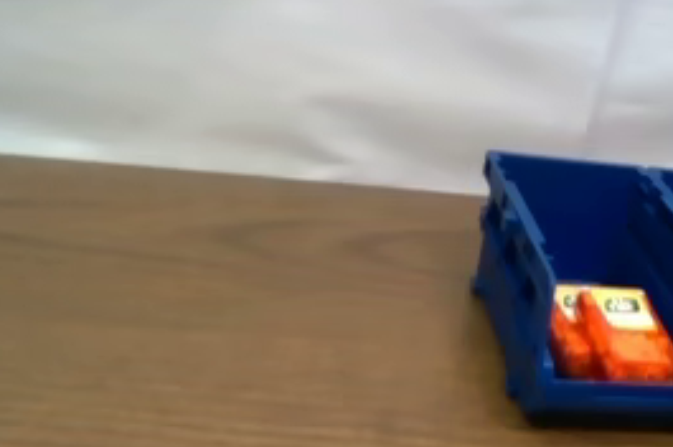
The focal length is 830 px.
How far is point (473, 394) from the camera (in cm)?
41.3
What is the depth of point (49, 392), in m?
0.367
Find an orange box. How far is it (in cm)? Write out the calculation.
Location: (636, 354)
Edge pixels: (585, 335), (669, 335)
Span in pixels = 669 - 585 = 84 px
Real span ~ 4.0 cm
Depth = focal length * real span / span in pixels = 830 * 4.0 / 84 = 39.5 cm
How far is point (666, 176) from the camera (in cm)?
48.0
